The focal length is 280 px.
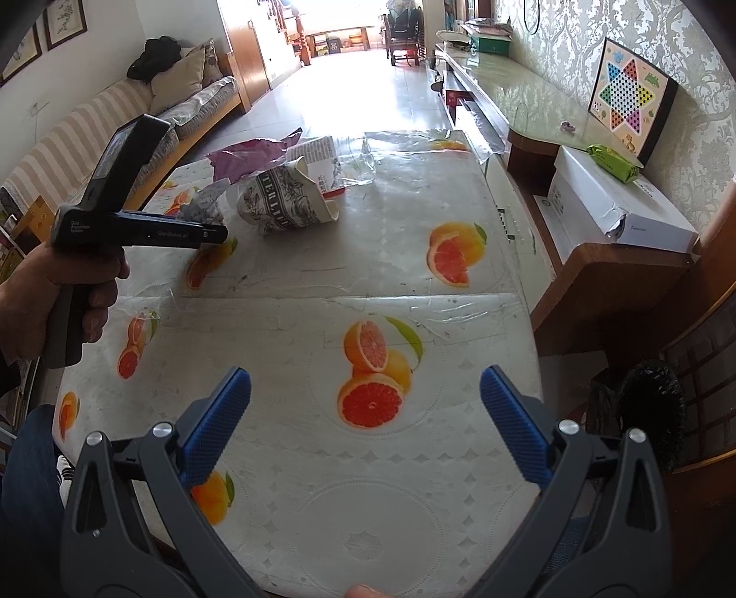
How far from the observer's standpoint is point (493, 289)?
0.207 m

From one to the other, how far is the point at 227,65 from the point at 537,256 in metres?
2.398

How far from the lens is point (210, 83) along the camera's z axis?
145.2 centimetres

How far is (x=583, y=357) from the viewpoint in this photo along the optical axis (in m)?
0.563

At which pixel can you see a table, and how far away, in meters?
[460, 193], 0.275 meters

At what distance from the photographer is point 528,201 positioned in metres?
0.526

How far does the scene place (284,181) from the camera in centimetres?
24.6

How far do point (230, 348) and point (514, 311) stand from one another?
222 millimetres

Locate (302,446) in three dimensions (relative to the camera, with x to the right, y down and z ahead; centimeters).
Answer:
(-4.1, 10.2, 15.9)

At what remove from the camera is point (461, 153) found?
32.1 centimetres

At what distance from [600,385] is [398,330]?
0.404m

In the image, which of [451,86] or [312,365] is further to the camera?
[451,86]

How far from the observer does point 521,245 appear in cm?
54.1

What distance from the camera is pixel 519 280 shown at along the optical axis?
209 mm

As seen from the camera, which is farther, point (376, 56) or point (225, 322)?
point (376, 56)

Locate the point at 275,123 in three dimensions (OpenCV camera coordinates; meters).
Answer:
(-0.606, -1.111, 1.598)

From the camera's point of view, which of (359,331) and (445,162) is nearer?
(359,331)

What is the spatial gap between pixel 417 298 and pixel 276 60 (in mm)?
3369
